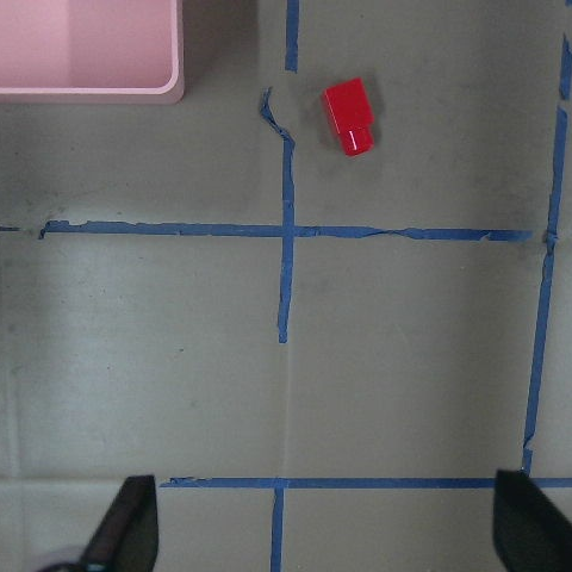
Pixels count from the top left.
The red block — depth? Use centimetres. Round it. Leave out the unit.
45
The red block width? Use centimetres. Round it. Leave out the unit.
3
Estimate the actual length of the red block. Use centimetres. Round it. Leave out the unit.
6
